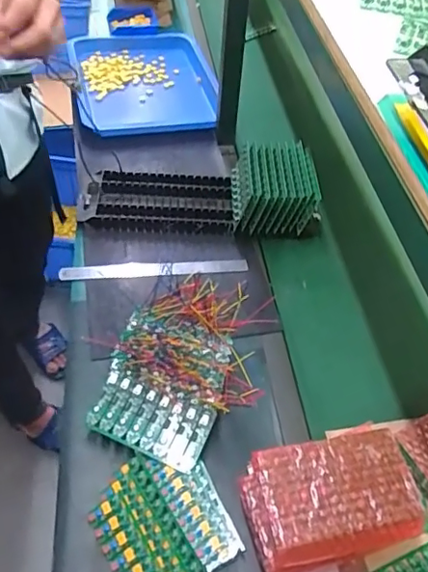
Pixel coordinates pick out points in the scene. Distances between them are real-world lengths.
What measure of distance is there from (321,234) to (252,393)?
0.416 m

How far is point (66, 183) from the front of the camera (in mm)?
1832

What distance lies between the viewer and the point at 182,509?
0.696m

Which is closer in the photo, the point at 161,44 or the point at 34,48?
the point at 34,48

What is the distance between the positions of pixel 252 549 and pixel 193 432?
0.155 meters

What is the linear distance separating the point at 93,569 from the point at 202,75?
1.083 meters

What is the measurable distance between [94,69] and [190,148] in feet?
1.203

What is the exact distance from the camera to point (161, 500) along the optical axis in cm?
70.4

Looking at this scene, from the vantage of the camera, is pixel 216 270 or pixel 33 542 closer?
pixel 216 270

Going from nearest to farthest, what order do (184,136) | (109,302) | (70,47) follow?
(109,302), (184,136), (70,47)

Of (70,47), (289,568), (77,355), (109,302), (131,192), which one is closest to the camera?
(289,568)

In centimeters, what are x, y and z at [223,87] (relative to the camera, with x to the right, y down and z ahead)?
(2.0, -43.1, 114.1)

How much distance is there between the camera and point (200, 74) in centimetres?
131.9

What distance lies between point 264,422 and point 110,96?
0.869m

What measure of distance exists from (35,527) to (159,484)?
801mm

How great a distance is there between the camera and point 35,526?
1357 mm

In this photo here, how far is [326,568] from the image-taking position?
2.081ft

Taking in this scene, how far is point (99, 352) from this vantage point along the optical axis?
828 mm

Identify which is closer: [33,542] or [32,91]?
[32,91]

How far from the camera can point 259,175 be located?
99.8 centimetres

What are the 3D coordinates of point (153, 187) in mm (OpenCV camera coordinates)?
(-117, -193, 1046)

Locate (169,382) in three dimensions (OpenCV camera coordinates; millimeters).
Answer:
(-62, 133, 772)

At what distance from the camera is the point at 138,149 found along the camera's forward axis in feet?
3.873
